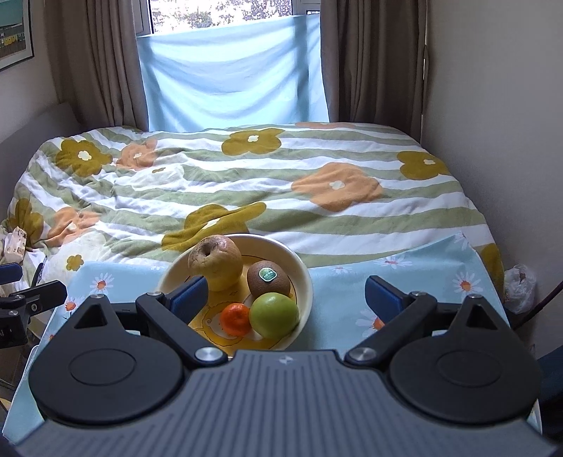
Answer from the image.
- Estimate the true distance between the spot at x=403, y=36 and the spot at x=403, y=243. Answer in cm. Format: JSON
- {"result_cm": 113.5}
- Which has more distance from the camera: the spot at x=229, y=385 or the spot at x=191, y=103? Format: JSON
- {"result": "spot at x=191, y=103"}
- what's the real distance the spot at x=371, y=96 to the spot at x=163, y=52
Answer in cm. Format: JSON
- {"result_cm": 125.4}
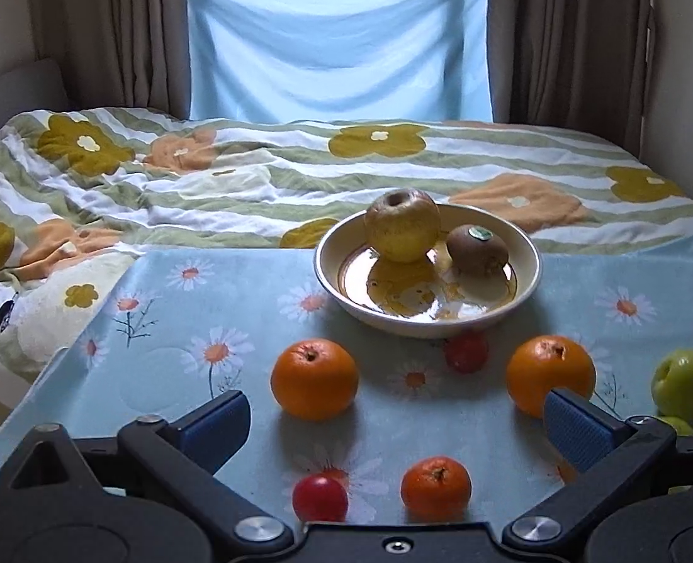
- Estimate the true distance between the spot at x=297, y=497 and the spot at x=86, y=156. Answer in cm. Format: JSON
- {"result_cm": 125.1}
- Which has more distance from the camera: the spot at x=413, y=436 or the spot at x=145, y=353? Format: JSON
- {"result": "spot at x=145, y=353"}
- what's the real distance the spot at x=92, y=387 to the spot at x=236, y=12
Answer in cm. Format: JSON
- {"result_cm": 159.7}
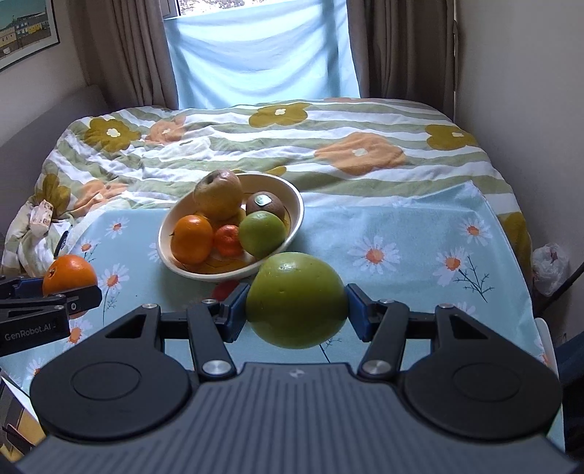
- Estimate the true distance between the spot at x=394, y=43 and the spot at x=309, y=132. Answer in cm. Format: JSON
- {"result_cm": 73.8}
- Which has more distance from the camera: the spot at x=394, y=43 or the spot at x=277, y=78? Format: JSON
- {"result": "spot at x=277, y=78"}
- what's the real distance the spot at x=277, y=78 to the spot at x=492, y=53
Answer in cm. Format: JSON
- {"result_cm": 118.2}
